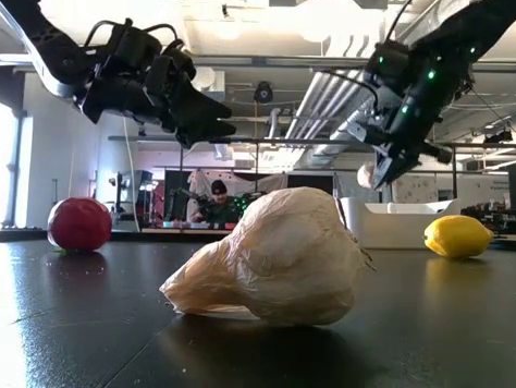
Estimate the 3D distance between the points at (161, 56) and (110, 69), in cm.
14.6
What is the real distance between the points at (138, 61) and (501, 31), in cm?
51.6
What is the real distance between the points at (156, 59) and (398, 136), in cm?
37.8
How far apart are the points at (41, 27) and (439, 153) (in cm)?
61.4
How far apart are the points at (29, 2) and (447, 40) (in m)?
0.569
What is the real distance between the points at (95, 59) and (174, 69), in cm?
12.0
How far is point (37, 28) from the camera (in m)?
0.469
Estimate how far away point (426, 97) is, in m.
0.523
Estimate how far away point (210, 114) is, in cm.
46.7
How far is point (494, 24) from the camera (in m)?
0.473
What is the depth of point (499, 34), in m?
0.500
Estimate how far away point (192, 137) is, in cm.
53.4
